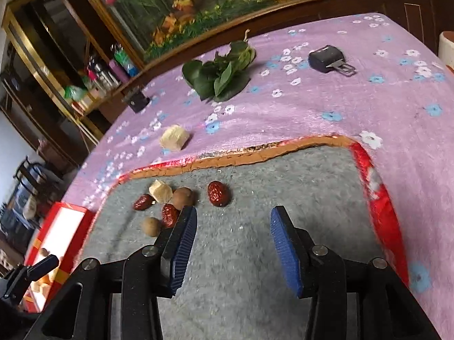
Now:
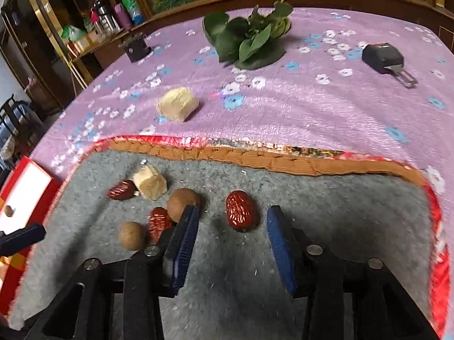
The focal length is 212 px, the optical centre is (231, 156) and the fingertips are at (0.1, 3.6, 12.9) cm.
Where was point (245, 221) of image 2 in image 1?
[218, 197]
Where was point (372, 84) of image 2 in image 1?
[317, 84]
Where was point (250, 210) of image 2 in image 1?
[222, 190]
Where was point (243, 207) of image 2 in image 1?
[217, 188]
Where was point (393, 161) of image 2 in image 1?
[323, 136]
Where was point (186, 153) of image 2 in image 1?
[183, 169]
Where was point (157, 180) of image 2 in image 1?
[165, 188]
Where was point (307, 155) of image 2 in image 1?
[259, 149]
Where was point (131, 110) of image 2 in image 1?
[142, 150]
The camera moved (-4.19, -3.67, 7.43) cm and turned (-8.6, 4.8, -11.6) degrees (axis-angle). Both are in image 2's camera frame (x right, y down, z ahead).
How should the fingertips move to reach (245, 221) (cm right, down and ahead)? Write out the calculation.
In image 1: (218, 197)
Lens distortion: small
Without the rotation = (218, 197) rotated by (8.6, -4.8, 11.6) degrees = (196, 160)
Parallax in y = 160 − 221 = -61 px
Pixels from centre = 160 − 156 = 4 px
Depth = (focal length × move down − pixels from centre × move ahead) / parallax = (212 × (-3.67) − 4 × 7.43) / (-61) = (-778.04 − 29.72) / (-61) = -807.76 / (-61) = 13.2 cm
Right of the camera = (x − centre x) × depth / focal length = (245 − 231) × 13.2 / 212 = 0.9 cm
Down from the camera = (y − centre y) × depth / focal length = (221 − 156) × 13.2 / 212 = 4.0 cm
Offset = (right, down, depth) − fingertips = (0.9, 4.0, 13.2) − (0.1, 3.6, 12.9) = (0.8, 0.4, 0.3) cm
Between the fingers? yes
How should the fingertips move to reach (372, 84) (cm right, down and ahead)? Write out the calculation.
In image 1: (317, 84)
Lens distortion: too large to triangulate
Depth by eye ≈ 20.0 cm
Right of the camera ≈ 16.8 cm
Down from the camera ≈ -8.7 cm
Offset = (right, down, depth) − fingertips = (16.8, -8.7, 20.0) − (0.1, 3.6, 12.9) = (16.7, -12.3, 7.1) cm
Between the fingers? no
